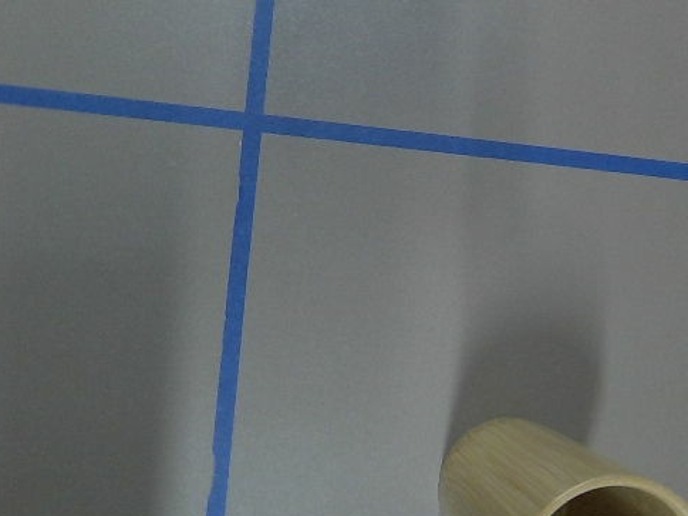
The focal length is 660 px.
In camera coordinates, point [300, 14] has a depth of three hundred seventy-two millimetres.
Point [292, 353] lies at roughly three hundred sixty-two millimetres from the camera.
The depth of point [360, 471] is three hundred sixty-one millimetres.
Point [673, 310] appears at a camera distance of three hundred seventy-eight millimetres.
The 3D distance between point [673, 310] and point [360, 471] comes to two hundred five millimetres.
Point [358, 131] lies at roughly three hundred seventy-one millimetres from the camera.
From the lens, point [348, 481] is about three hundred sixty millimetres away.
